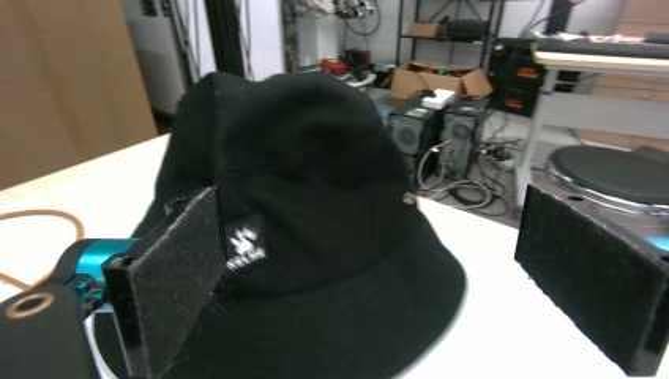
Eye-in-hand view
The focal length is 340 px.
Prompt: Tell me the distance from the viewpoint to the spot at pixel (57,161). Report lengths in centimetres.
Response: 145.8 centimetres or so.

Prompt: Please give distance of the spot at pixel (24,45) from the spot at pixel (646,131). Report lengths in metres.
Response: That's roughly 2.521 metres.

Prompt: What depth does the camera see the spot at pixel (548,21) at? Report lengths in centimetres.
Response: 141.6 centimetres, roughly.

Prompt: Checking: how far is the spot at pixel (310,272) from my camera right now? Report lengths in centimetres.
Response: About 22.1 centimetres from the camera.

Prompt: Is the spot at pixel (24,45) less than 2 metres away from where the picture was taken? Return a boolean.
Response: True

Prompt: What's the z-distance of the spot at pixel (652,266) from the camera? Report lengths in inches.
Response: 2.4 inches or so.

